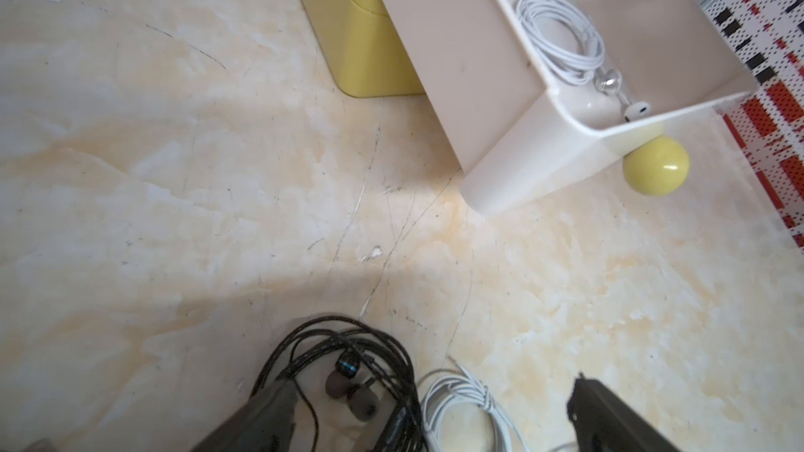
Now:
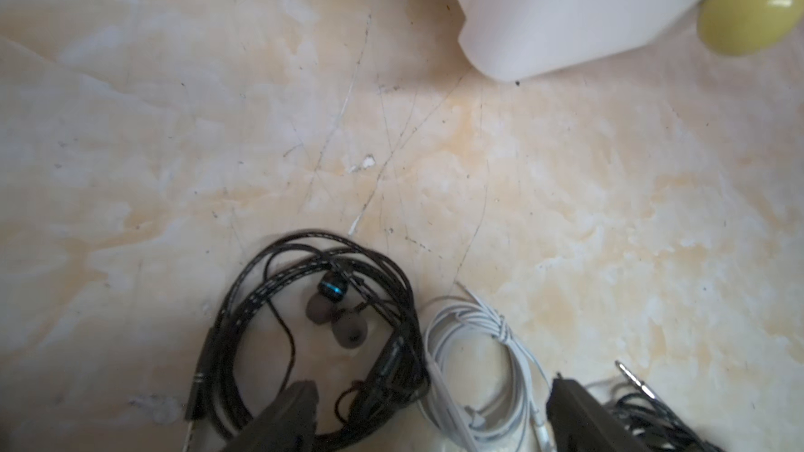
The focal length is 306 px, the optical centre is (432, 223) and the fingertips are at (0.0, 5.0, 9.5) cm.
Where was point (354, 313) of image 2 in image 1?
[365, 388]
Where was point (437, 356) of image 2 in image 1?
[433, 425]
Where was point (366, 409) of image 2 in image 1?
out of view
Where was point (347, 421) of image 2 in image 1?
out of view
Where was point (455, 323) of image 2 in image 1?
[448, 394]
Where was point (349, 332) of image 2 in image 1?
[365, 407]
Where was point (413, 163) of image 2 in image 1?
[412, 252]
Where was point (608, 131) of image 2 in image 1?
[568, 220]
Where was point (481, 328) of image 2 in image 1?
[469, 398]
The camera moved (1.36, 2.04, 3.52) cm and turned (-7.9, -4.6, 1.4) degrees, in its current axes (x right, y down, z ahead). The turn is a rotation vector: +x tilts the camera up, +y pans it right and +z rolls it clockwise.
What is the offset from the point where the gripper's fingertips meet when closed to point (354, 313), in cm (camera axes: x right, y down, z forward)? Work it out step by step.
Match in image 1: (365, 388)
Lens distortion: small
Without the rotation = (365, 388) rotated by (7.9, 4.6, -1.4) degrees = (397, 336)
Parallax in x = 397 - 354 = 43 px
Pixels from centre = 397 - 432 = -35 px
Depth = (focal length * move right - pixels from centre * move ahead) / parallax = (306 * 1.36 - (-35) * 3.52) / 43 = (416.16 - (-123.2)) / 43 = 539.36 / 43 = 12.5 cm
Right of the camera: about -3.2 cm
Down from the camera: about 3.5 cm
Offset = (right, down, depth) - fingertips = (-3.2, 3.5, 12.5) - (0.0, 5.0, 9.5) = (-3.2, -1.5, 3.0) cm
Between the fingers? no
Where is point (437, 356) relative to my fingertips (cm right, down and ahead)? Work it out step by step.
Match in image 1: (433, 425)
Lens distortion: small
Without the rotation = (433, 425) rotated by (7.9, 4.6, -1.4) degrees = (461, 369)
Parallax in x = 461 - 437 = 24 px
Pixels from centre = 461 - 432 = 29 px
Depth = (focal length * move right - pixels from centre * move ahead) / parallax = (306 * 1.36 - 29 * 3.52) / 24 = (416.16 - 102.08) / 24 = 314.08 / 24 = 13.1 cm
Right of the camera: about 0.2 cm
Down from the camera: about 5.3 cm
Offset = (right, down, depth) - fingertips = (0.2, 5.3, 13.1) - (0.0, 5.0, 9.5) = (0.2, 0.3, 3.6) cm
Between the fingers? no
